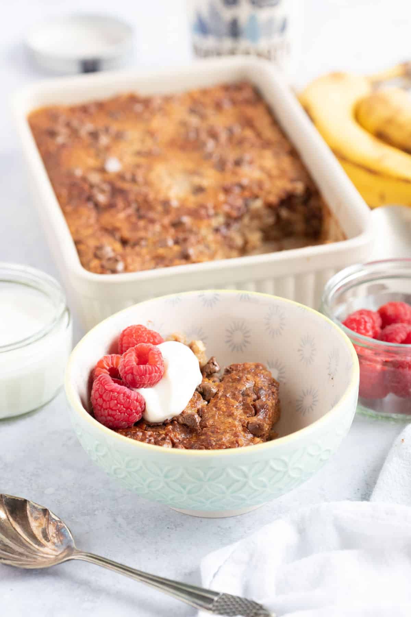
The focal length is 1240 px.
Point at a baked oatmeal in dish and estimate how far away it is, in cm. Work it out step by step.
Location: (178, 178)
Edges: (43, 161), (322, 198)
Size in the image = √((322 - 43)² + (198 - 161)²) = 281 px
True size ≈ 17.8 cm
Distance = focal length · true size / size in the image = 1240 · 17.8 / 281 = 78.5 cm
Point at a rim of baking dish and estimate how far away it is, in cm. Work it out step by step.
Location: (202, 266)
Edges: (25, 147), (370, 219)
Size in the image = √((370 - 25)² + (219 - 147)²) = 352 px
True size ≈ 20.1 cm
Distance = focal length · true size / size in the image = 1240 · 20.1 / 352 = 70.8 cm
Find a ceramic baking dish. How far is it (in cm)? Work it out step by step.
Location: (208, 274)
Edges: (28, 163), (371, 232)
Size in the image = √((371 - 28)² + (232 - 163)²) = 350 px
True size ≈ 20.1 cm
Distance = focal length · true size / size in the image = 1240 · 20.1 / 350 = 71.2 cm
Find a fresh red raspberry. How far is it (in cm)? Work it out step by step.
Location: (116, 403)
Edges: (93, 384), (137, 421)
Size in the image = √((137 - 93)² + (421 - 384)²) = 57 px
True size ≈ 2.7 cm
Distance = focal length · true size / size in the image = 1240 · 2.7 / 57 = 58.7 cm
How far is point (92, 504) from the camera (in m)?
0.602
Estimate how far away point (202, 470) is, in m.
0.548
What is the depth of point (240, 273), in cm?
67.5
